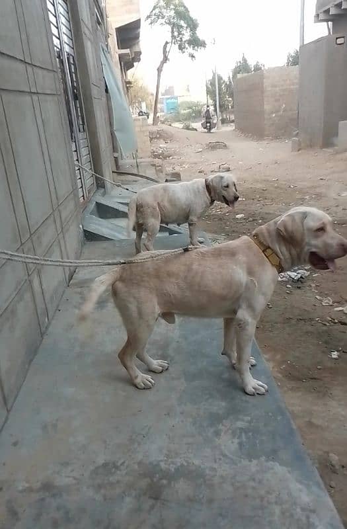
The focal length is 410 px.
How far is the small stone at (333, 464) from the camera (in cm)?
260.2
